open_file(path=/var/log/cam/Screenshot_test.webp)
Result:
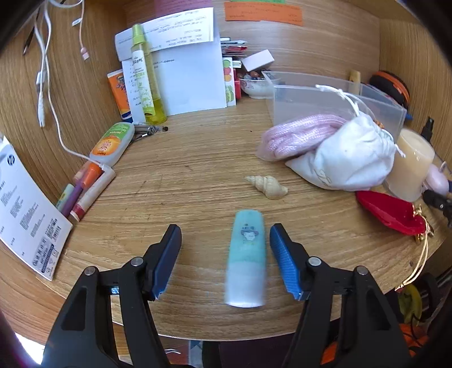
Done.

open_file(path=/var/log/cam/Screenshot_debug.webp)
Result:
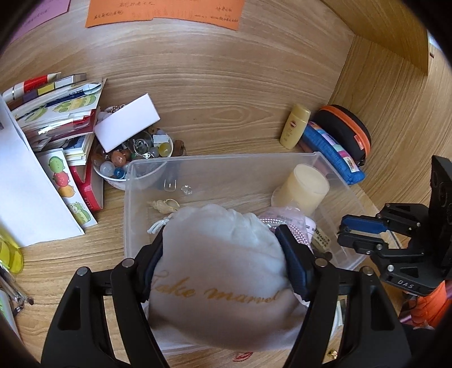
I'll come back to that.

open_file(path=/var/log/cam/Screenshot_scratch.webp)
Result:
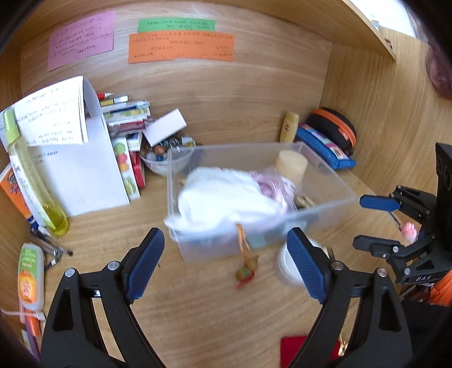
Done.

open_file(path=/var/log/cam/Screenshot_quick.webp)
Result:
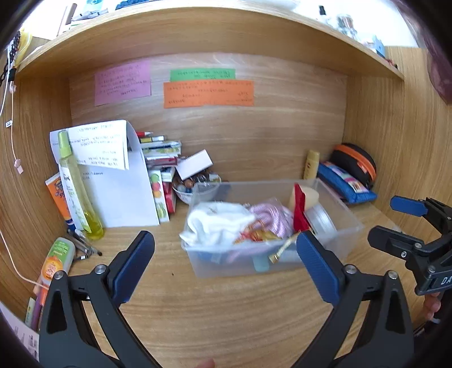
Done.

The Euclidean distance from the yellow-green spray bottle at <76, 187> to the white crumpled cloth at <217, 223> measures 10.2 inches.
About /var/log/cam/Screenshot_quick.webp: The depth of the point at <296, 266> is 8.9 inches.
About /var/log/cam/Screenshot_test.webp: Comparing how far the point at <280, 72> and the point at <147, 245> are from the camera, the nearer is the point at <147, 245>.
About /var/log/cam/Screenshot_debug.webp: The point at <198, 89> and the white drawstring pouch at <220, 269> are 9.6 inches apart.
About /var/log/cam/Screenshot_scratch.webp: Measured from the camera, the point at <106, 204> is 9.5 inches away.
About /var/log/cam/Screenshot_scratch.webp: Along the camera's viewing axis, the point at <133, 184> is 10.0 inches out.
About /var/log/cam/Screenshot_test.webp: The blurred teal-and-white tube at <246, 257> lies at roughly 3.6 inches from the camera.
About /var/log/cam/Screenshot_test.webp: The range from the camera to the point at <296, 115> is 8.8 inches.
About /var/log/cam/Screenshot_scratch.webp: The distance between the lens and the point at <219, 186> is 6.0 inches.
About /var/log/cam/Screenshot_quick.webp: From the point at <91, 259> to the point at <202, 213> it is 9.4 inches.
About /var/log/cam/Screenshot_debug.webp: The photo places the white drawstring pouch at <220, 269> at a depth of 2.9 inches.
